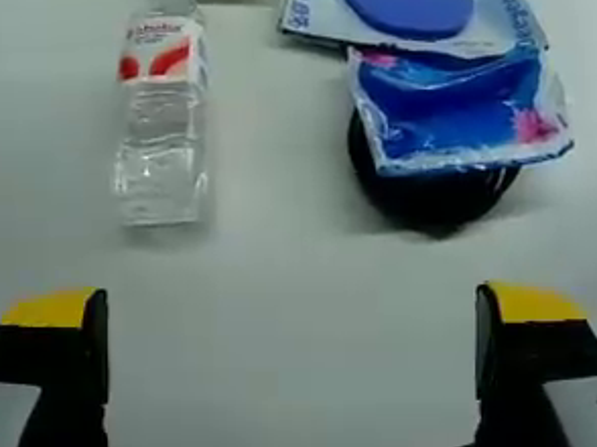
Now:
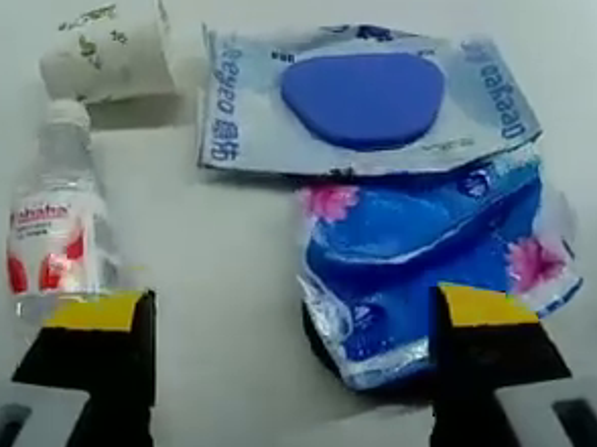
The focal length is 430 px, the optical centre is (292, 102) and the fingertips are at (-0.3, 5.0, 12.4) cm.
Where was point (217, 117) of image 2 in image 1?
out of view
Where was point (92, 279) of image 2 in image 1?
[192, 78]
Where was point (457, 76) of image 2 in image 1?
[485, 2]
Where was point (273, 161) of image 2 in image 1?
[335, 32]
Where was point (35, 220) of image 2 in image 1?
[153, 32]
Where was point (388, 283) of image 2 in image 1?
[417, 114]
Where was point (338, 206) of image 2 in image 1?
[383, 65]
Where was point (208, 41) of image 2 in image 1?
out of view
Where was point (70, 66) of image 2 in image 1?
out of view
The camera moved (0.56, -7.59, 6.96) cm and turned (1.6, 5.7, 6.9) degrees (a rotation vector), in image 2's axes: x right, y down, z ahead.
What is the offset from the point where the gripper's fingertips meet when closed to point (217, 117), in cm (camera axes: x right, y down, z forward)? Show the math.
Same point in image 1: out of view, so can't triangulate
Estimated depth ≈ 24.9 cm
Right of the camera = (x - centre x) · depth / focal length = (217 - 292) · 24.9 / 430 = -4.3 cm
Down from the camera = (y - centre y) · depth / focal length = (117 - 102) · 24.9 / 430 = 0.9 cm
From the fingertips = (right, down, depth) - fingertips = (-4.3, 0.9, 24.9) - (-0.3, 5.0, 12.4) = (-4.0, -4.1, 12.5) cm
Between the fingers? no
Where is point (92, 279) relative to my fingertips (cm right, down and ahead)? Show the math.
Same point in image 1: (192, 78)
Lens distortion: too large to triangulate
Estimated depth ≈ 15.6 cm
Right of the camera ≈ -8.4 cm
Down from the camera ≈ 7.5 cm
From the fingertips = (right, down, depth) - fingertips = (-8.4, 7.5, 15.6) - (-0.3, 5.0, 12.4) = (-8.1, 2.5, 3.2) cm
Between the fingers? no
